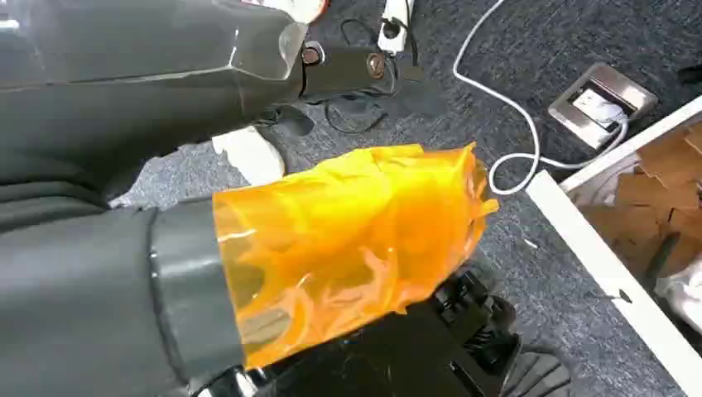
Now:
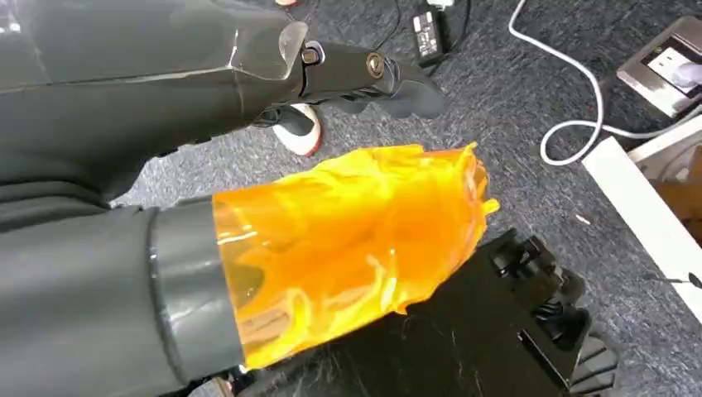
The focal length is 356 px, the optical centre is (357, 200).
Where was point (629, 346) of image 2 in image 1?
[580, 360]
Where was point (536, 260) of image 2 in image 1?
[470, 293]
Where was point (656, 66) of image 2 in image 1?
[580, 105]
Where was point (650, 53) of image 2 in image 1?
[573, 93]
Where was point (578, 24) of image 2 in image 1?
[512, 68]
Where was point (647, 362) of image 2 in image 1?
[597, 374]
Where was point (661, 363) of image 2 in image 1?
[608, 374]
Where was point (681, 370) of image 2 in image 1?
[626, 379]
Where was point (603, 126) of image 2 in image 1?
[540, 158]
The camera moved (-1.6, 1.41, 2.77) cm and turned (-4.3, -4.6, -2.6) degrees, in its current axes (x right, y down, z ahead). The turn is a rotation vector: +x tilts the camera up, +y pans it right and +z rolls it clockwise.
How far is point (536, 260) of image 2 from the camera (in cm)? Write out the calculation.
Match in image 1: (470, 293)
Lens distortion: small
Corrected for the turn = (470, 293) rotated by (4.3, 4.6, 2.6) degrees = (496, 273)
Disparity in x = 496 - 536 = -40 px
Pixels from centre = 496 - 357 = 139 px
Depth = (focal length * move right - pixels from centre * move ahead) / disparity = (356 * (-1.6) - 139 * 2.77) / (-40) = (-569.6 - 385.03) / (-40) = -954.63 / (-40) = 23.9 cm
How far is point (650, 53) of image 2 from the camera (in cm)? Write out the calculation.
Match in image 1: (573, 93)
Lens distortion: small
Corrected for the turn = (573, 93) rotated by (4.3, 4.6, 2.6) degrees = (626, 68)
Disparity in x = 626 - 650 = -24 px
Pixels from centre = 626 - 357 = 269 px
Depth = (focal length * move right - pixels from centre * move ahead) / disparity = (356 * (-1.6) - 269 * 2.77) / (-24) = (-569.6 - 745.13) / (-24) = -1314.73 / (-24) = 54.8 cm
